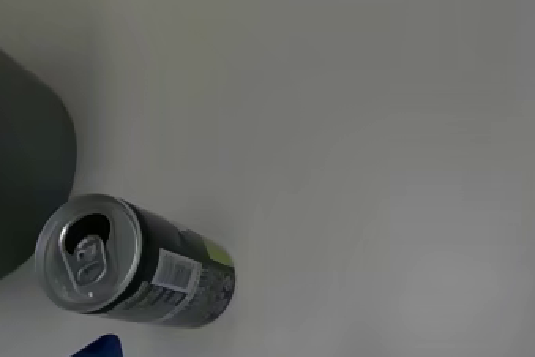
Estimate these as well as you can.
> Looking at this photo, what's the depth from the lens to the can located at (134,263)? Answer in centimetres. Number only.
26.6
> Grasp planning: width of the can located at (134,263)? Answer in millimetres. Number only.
50
